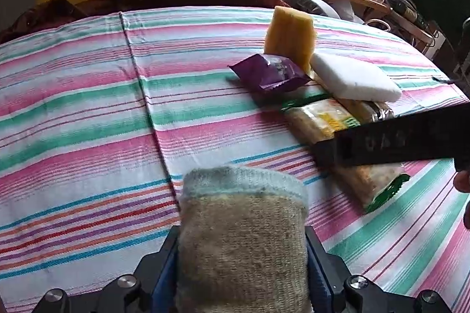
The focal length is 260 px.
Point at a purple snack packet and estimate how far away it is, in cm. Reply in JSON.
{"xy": [268, 73], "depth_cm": 20.3}
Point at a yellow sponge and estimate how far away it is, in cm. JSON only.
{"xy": [291, 34], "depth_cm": 22.4}
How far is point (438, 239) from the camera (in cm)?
16.0
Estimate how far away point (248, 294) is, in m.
0.074
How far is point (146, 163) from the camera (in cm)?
15.1
